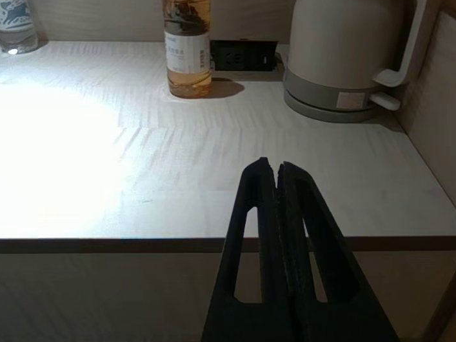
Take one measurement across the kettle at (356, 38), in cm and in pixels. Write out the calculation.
Physical size ≈ 16.7 cm
Edges: (292, 28), (425, 50)
Apparent size = √((425 - 292)² + (50 - 28)²) = 135 px
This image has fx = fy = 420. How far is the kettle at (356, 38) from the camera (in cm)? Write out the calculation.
Depth = focal length × physical size / apparent size = 420 × 16.7 / 135 = 52.0 cm
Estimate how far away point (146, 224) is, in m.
0.395
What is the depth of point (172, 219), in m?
0.401
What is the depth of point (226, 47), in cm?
68.4
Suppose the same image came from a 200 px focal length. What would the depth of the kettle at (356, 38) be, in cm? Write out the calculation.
Depth = focal length × physical size / apparent size = 200 × 16.7 / 135 = 24.7 cm
